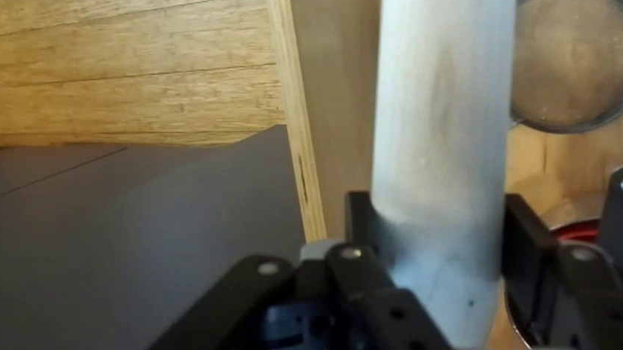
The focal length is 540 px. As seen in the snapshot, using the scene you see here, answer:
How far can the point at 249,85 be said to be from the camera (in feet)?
3.843

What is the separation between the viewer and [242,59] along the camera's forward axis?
1.159 metres

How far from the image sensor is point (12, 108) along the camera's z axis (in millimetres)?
1624

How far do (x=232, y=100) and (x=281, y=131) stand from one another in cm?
17.9

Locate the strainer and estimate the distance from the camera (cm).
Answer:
[578,53], 24.6 cm

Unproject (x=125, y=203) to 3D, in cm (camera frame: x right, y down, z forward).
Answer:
(-27.4, 4.2, 81.5)

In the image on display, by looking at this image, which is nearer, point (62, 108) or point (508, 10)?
point (508, 10)

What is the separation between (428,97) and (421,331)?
74 millimetres

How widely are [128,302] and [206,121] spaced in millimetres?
811

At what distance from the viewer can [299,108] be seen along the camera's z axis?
237 mm

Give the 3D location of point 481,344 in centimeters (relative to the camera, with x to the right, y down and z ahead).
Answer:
(5.2, 5.1, 16.4)

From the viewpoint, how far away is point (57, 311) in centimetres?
50.9

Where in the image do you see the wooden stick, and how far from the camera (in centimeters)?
(443, 71), 14.4 centimeters

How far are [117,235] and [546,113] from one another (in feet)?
1.837

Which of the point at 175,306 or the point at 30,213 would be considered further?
the point at 30,213

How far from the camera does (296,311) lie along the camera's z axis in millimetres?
116

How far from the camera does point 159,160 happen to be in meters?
1.046

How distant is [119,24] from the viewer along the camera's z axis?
1.300m

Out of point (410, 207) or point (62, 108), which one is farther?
point (62, 108)
